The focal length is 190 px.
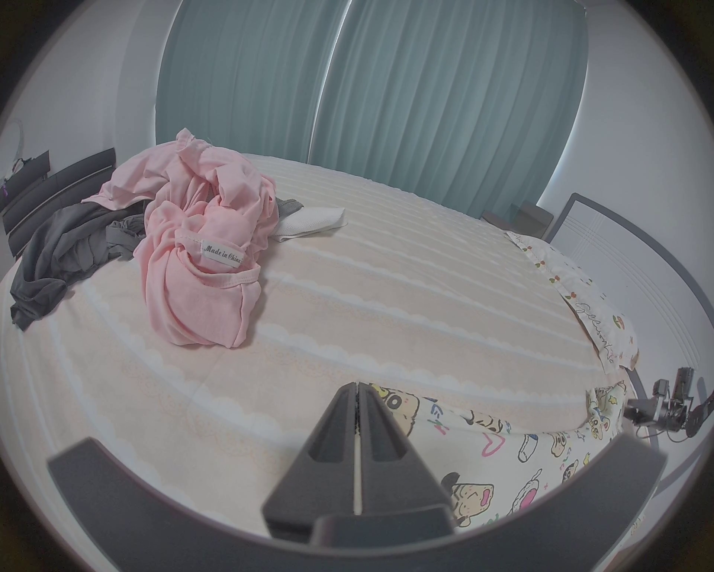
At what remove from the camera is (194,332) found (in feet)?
0.400

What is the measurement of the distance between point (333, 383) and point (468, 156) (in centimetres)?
141.8

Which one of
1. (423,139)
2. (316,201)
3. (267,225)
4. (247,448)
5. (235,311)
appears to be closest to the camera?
(247,448)

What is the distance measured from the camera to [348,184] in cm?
70.5

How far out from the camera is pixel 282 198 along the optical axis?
1.405 ft

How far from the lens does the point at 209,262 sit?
133 mm

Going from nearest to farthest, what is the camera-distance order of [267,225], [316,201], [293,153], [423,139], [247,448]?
[247,448], [267,225], [316,201], [423,139], [293,153]

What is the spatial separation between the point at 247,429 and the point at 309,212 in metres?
0.310

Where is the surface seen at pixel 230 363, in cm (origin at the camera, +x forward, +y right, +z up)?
(13.4, -10.2, -6.3)

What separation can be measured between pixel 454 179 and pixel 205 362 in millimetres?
1438

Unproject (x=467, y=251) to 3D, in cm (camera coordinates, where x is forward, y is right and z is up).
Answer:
(46.7, 29.8, 9.3)

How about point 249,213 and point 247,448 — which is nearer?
point 247,448

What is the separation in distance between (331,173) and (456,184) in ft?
2.735

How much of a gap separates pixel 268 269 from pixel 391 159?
3.849 ft

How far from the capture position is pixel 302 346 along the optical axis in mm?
165

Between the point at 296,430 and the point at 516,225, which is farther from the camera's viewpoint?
the point at 516,225

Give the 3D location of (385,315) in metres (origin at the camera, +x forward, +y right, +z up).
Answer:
(0.218, 0.034, -0.034)

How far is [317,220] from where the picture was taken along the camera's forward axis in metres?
0.315

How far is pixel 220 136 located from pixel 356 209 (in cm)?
142.2

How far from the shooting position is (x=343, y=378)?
0.151 m

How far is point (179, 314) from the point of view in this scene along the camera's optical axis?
0.367ft

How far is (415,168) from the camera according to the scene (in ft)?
3.512

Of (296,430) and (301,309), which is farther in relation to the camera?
(301,309)
